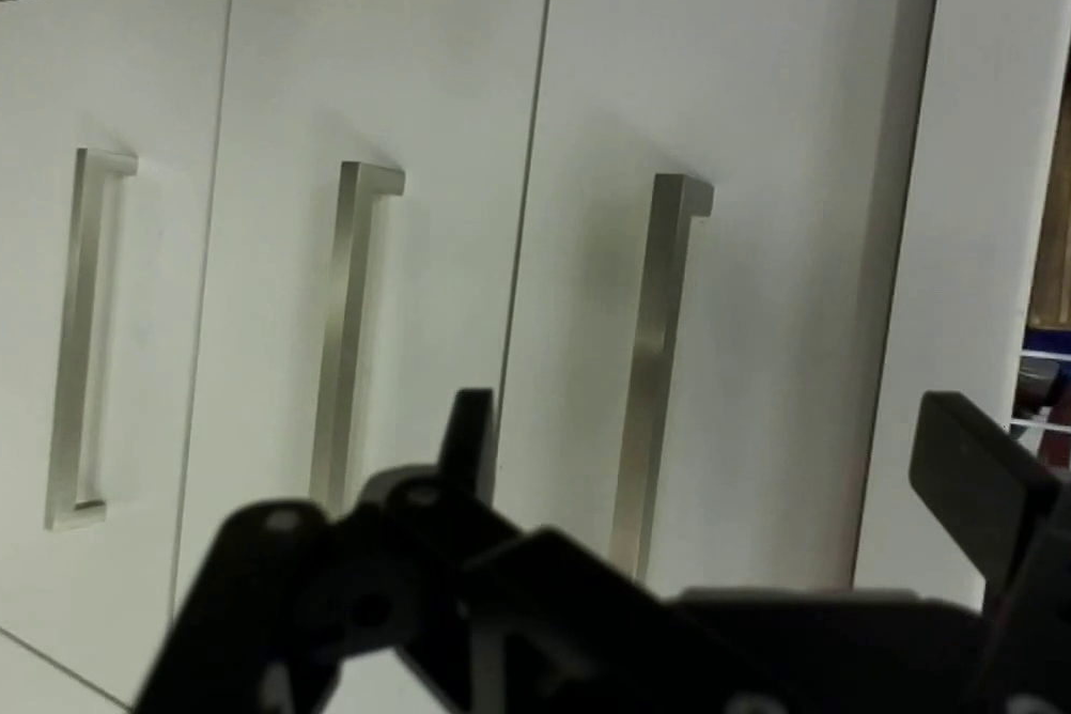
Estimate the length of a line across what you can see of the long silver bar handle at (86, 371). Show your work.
Real size ≈ 25.3 cm
Edge pixels: (72, 527), (107, 152)
Size in the image = √((107 - 72)² + (527 - 152)²) = 377 px
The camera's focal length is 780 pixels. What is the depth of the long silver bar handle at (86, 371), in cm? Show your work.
Distance from the camera = focal length · real size / size in the image = 780 · 25.3 / 377 = 52.3 cm
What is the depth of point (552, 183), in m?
0.358
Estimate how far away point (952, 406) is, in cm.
14.6
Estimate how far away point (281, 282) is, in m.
0.452
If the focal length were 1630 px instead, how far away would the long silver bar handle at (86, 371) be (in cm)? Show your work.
Distance from the camera = focal length · real size / size in the image = 1630 · 25.3 / 377 = 109.4 cm
